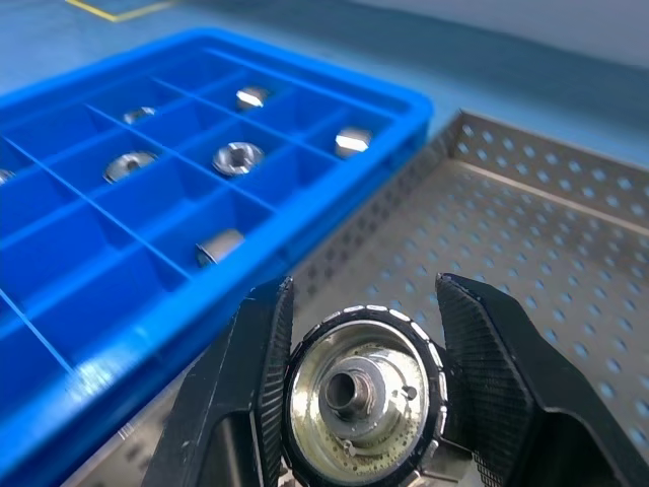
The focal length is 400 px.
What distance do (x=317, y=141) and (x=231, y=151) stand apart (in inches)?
2.39

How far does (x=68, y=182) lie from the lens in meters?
0.26

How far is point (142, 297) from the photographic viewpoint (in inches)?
8.53

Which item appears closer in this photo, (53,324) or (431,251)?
(53,324)

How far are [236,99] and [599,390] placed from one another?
0.32 meters

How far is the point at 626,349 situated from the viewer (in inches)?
8.22

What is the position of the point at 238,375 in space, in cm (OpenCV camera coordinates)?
(-1.2, 2.1, 6.3)

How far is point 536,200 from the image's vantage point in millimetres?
291

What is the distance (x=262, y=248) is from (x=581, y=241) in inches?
8.55

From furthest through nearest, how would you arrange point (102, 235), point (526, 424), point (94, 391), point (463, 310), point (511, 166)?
point (511, 166), point (102, 235), point (94, 391), point (463, 310), point (526, 424)

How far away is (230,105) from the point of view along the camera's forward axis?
33.5 cm

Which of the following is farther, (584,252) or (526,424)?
(584,252)

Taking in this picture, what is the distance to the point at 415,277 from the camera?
0.789ft

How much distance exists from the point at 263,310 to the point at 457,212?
9.09 inches

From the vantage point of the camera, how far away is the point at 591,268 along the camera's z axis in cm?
24.8

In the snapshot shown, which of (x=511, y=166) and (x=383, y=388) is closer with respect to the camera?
(x=383, y=388)

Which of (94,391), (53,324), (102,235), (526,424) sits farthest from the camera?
(102,235)

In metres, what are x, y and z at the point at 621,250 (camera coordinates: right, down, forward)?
(0.199, 0.005, 0.259)

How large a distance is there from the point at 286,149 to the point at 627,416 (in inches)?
9.02

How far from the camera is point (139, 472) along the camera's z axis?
146 mm

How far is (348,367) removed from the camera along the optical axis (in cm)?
7.9

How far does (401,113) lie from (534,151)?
10.1 cm

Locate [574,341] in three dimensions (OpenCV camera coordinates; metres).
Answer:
(0.138, 0.053, 0.212)
